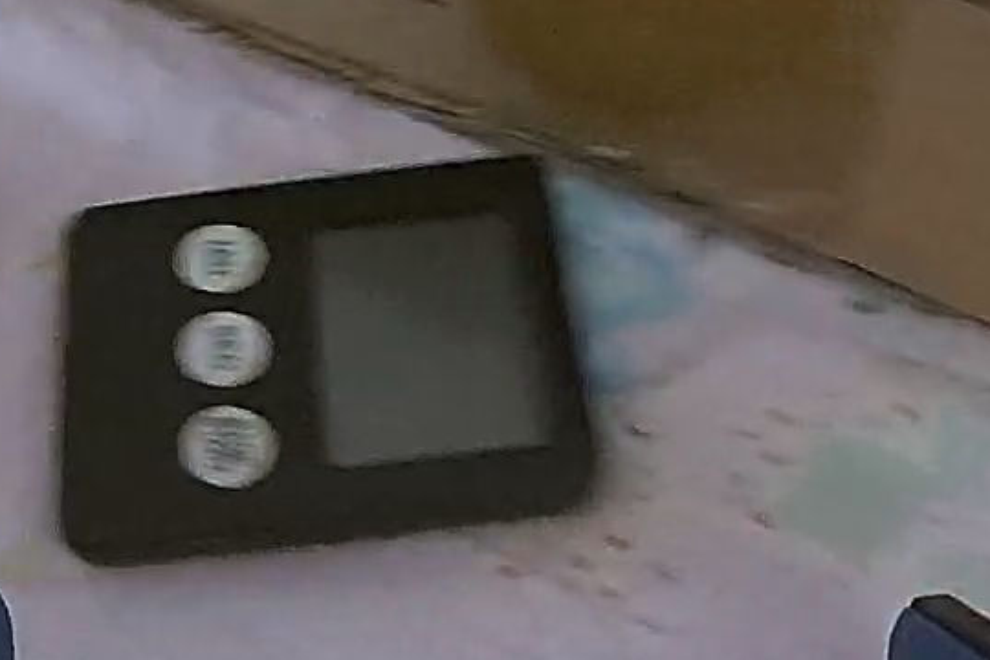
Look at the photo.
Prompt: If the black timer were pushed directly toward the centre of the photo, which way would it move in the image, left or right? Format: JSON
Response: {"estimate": "right"}

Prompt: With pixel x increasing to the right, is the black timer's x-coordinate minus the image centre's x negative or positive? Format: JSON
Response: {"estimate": "negative"}

